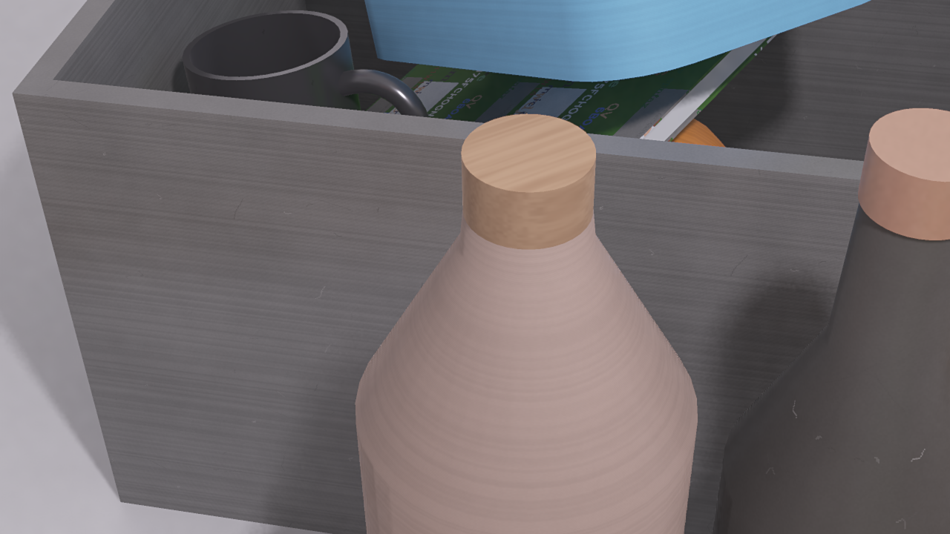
Prompt: Say the depth of point (151, 339). In inches, please. A rough figure will do.
Response: 23

Prompt: What's the camera's distance to point (839, 154) in inches? A rough figure will do.
Response: 31

Prompt: Distance of point (384, 372) from the lens in inches? A rough figure will do.
Response: 14

Prompt: Range to point (251, 104) in inches? A rough figure will do.
Response: 20

Prompt: Please report the distance between the lens and point (190, 515). In inches, please. A rough figure will do.
Response: 25

Prompt: How far away from the viewer does point (700, 511) sit in inches? A rough figure will do.
Response: 23

Prompt: Can you tell how far point (301, 266) is from the camera in inches? A rough figure will do.
Response: 21

